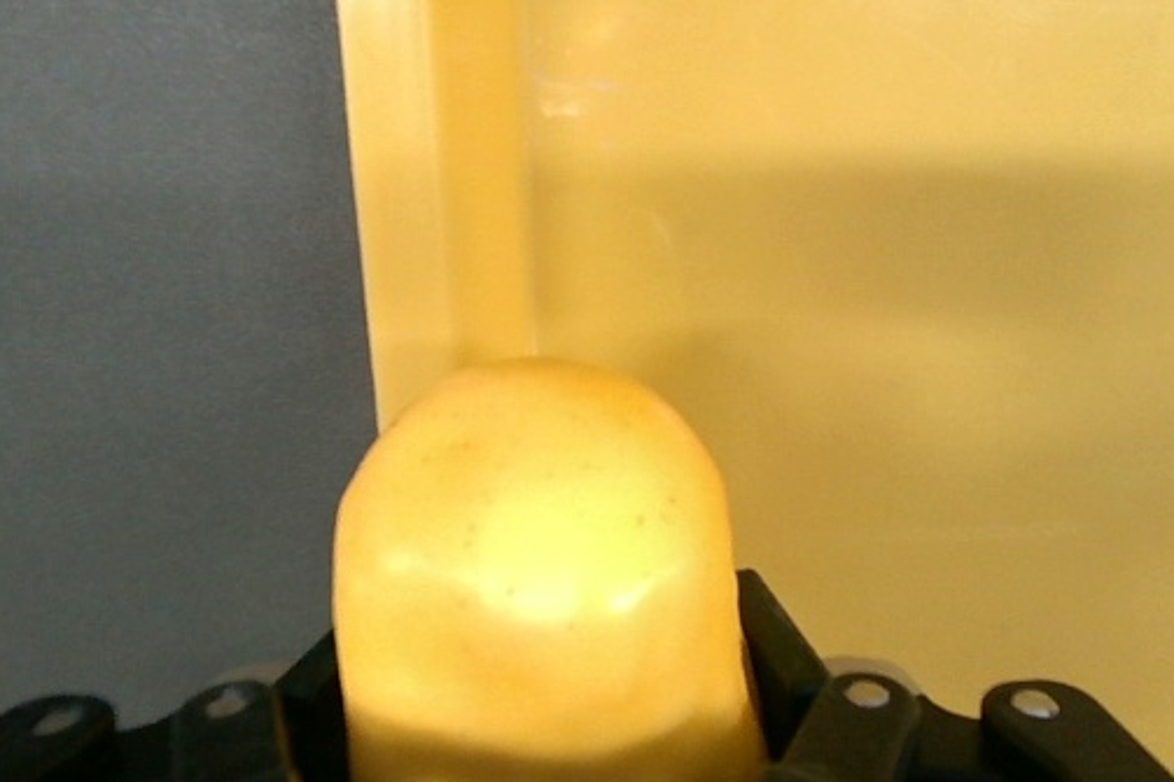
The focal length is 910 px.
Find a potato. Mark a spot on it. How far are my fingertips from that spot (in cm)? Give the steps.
Where the fingertips would meet: pixel (578, 646), depth: about 16.4 cm
Potato: pixel (544, 603), depth: about 9.6 cm
Ahead = object depth - fingertip depth = 9.6 - 16.4 = -6.8 cm
Right of the fingertips: about 0.1 cm
Down from the fingertips: about -3.0 cm
Distance = sqrt(ahead^2 + right^2 + down^2) = sqrt((-6.8)^2 + 0.1^2 + (-3.0)^2) = 7.4 cm
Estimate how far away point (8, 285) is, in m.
0.171
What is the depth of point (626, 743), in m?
0.098
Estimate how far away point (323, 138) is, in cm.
16.5
